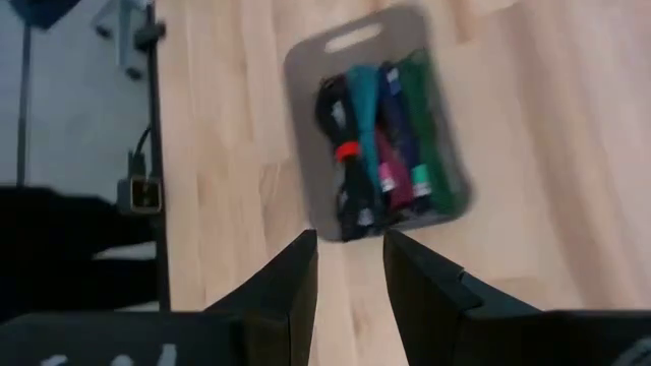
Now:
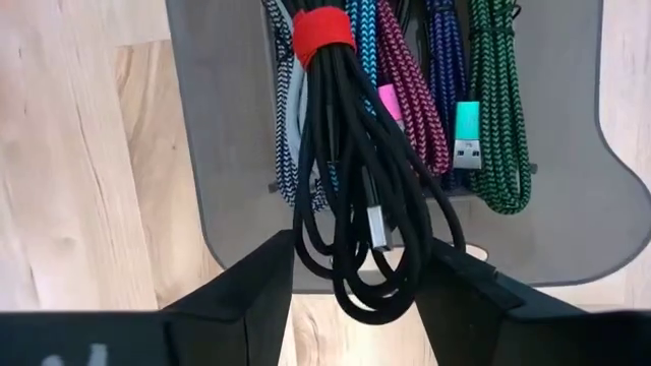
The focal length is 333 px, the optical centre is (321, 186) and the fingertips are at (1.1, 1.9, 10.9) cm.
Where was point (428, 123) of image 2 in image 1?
[401, 176]
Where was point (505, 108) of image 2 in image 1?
[436, 165]
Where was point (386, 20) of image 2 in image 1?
[381, 142]
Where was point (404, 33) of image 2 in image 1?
[393, 143]
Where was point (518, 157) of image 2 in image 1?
[446, 185]
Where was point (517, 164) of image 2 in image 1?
[446, 188]
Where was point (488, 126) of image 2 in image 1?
[430, 173]
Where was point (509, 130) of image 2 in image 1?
[440, 174]
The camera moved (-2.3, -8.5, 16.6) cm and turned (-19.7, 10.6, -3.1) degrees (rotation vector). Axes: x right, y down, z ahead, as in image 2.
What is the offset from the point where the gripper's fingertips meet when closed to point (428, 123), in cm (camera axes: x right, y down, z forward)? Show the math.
Match in image 1: (401, 176)
Lens distortion: small
With the camera's turn undone = (401, 176) rotated by (19.7, -10.6, 3.1) degrees = (344, 60)
Shift in x = 344 - 428 = -84 px
Pixels from centre = 344 - 321 = 23 px
Depth = (focal length × move right - pixels from centre × move ahead) / shift = (333 × (-2.3) - 23 × 16.6) / (-84) = (-765.9 - 381.8) / (-84) = -1147.7 / (-84) = 13.7 cm
Right of the camera = (x - centre x) × depth / focal length = (428 - 321) × 13.7 / 333 = 4.4 cm
Down from the camera = (y - centre y) × depth / focal length = (123 - 186) × 13.7 / 333 = -2.6 cm
Offset = (right, down, depth) - fingertips = (4.4, -2.6, 13.7) - (1.1, 1.9, 10.9) = (3.3, -4.5, 2.8) cm
Is that point where the fingertips would close? no
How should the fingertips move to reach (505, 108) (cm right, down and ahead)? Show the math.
Match in image 1: (436, 165)
Lens distortion: small
With the camera's turn undone = (436, 165) rotated by (19.7, -10.6, 3.1) degrees = (381, 51)
Shift in x = 381 - 505 = -124 px
Pixels from centre = 381 - 321 = 60 px
Depth = (focal length × move right - pixels from centre × move ahead) / shift = (333 × (-2.3) - 60 × 16.6) / (-124) = (-765.9 - 996) / (-124) = -1761.9 / (-124) = 14.2 cm
Right of the camera = (x - centre x) × depth / focal length = (505 - 321) × 14.2 / 333 = 7.8 cm
Down from the camera = (y - centre y) × depth / focal length = (108 - 186) × 14.2 / 333 = -3.3 cm
Offset = (right, down, depth) - fingertips = (7.8, -3.3, 14.2) - (1.1, 1.9, 10.9) = (6.7, -5.2, 3.3) cm
Is that point where the fingertips would close? no
